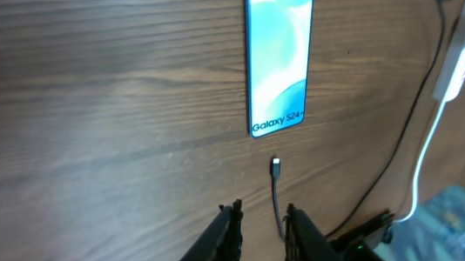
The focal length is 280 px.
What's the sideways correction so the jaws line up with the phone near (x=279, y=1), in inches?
0.5 inches to the right
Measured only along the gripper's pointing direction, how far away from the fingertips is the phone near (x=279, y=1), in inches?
8.3 inches
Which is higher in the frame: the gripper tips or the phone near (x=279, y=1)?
the phone near (x=279, y=1)
